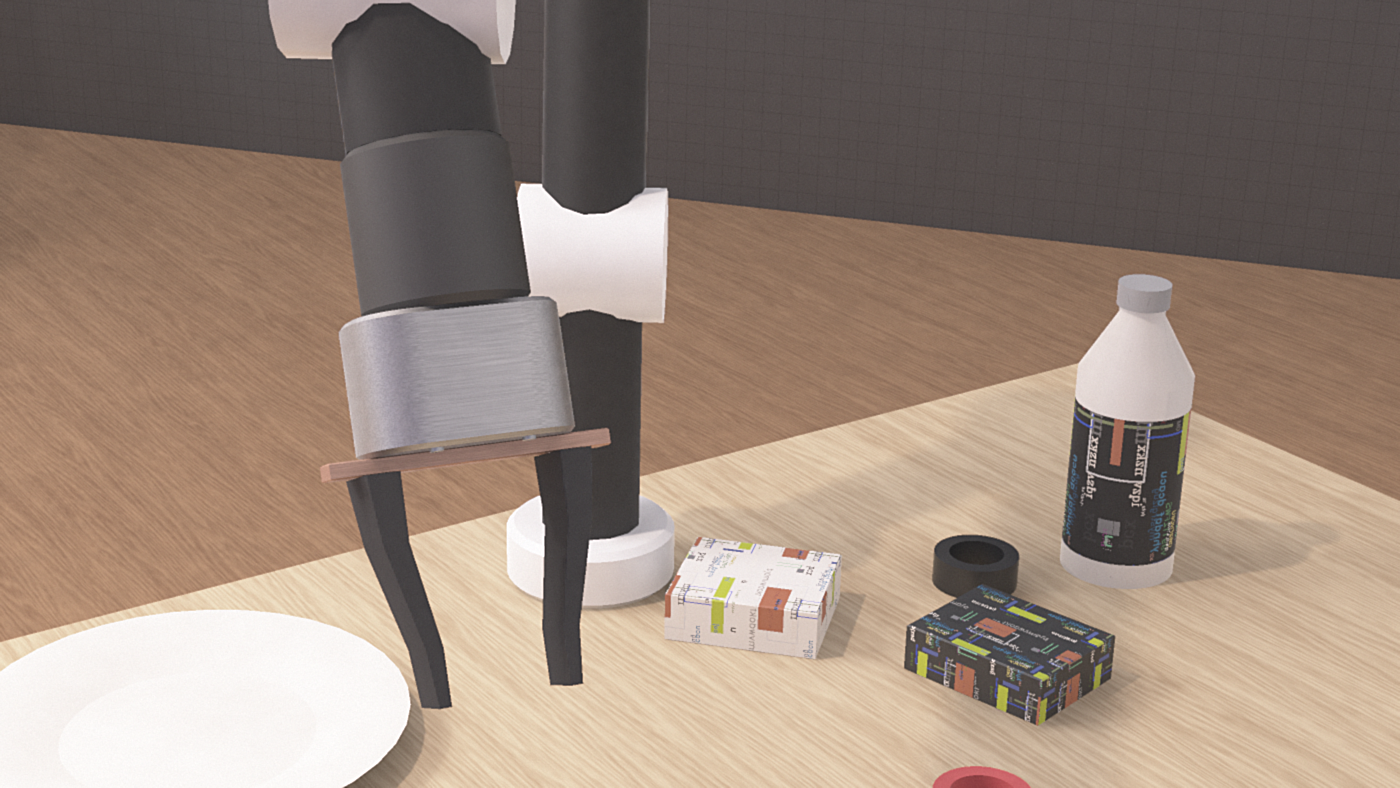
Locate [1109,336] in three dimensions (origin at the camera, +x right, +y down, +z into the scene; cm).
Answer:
(23.3, -3.3, 125.1)

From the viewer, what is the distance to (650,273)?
1175mm

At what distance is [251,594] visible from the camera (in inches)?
49.12

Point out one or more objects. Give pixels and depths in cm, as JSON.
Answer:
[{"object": "box", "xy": [1009, 653], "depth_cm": 114.7}, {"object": "bottle", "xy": [1128, 445], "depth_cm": 124.8}]

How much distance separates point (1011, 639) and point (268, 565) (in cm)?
171.1

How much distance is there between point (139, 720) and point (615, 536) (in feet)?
0.938

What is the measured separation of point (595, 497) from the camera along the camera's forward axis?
1234 mm

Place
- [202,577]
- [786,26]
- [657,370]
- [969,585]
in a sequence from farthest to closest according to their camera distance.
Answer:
1. [786,26]
2. [657,370]
3. [202,577]
4. [969,585]

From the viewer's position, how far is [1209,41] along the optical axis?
12.553 feet

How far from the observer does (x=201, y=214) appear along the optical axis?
406.0 centimetres

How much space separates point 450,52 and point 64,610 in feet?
6.496

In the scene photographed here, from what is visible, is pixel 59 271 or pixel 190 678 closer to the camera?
pixel 190 678

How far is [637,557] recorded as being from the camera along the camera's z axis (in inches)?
48.62

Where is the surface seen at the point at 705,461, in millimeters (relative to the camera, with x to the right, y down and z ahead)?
(4, 44, 1439)

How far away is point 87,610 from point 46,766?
1.595 m

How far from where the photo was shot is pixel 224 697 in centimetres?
113.1

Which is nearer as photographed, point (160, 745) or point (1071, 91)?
point (160, 745)

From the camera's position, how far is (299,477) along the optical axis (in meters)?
2.970
